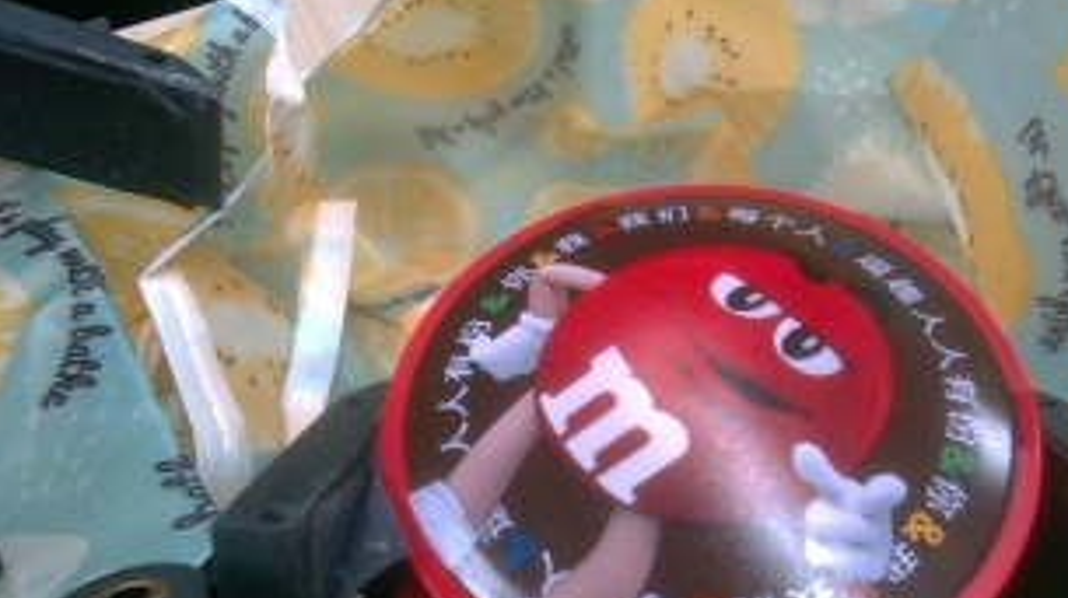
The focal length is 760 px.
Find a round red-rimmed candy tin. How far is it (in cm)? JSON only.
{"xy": [712, 449], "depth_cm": 6.2}
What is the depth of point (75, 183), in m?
0.125
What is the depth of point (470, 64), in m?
0.182
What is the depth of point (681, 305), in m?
0.071
